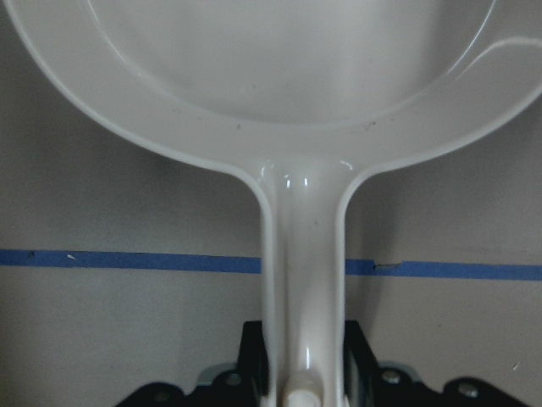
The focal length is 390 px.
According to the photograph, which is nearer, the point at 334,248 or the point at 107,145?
the point at 334,248

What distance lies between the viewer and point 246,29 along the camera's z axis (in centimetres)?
18.9

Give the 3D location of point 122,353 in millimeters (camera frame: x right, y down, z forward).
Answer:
(-91, 90, 239)

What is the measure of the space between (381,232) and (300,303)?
9.1 cm

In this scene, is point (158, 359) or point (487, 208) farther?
point (158, 359)

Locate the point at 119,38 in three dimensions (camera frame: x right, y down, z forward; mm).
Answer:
(-72, -78, 185)

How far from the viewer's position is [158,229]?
0.714ft

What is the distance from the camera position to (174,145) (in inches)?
6.42

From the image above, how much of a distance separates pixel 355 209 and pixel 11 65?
0.19 meters

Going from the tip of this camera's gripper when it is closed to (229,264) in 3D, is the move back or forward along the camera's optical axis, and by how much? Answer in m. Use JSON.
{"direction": "forward", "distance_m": 0.064}

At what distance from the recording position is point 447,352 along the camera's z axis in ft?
0.81

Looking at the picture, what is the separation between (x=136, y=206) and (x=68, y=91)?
7.8cm

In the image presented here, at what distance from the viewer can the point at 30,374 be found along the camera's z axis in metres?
0.24

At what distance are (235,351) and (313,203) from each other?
13.2cm

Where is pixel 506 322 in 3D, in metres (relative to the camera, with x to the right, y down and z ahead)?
(0.145, 0.073, 0.241)

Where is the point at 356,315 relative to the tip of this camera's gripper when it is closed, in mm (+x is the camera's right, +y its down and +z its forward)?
(39, 8, 76)

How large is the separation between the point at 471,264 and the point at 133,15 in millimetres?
224

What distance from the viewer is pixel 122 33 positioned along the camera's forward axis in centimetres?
18.5

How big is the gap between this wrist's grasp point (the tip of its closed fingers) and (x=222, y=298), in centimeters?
8.2

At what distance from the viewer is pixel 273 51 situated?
0.19 meters

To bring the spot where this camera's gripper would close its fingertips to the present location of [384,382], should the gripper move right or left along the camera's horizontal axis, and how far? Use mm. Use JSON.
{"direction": "right", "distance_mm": 19}

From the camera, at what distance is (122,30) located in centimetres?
18.5

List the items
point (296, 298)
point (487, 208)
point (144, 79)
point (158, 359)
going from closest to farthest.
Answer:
point (296, 298) → point (144, 79) → point (487, 208) → point (158, 359)

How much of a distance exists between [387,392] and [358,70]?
0.488 feet

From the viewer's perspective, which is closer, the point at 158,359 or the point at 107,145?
the point at 107,145

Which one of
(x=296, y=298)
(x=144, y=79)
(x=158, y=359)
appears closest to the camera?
(x=296, y=298)

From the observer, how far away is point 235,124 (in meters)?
0.20
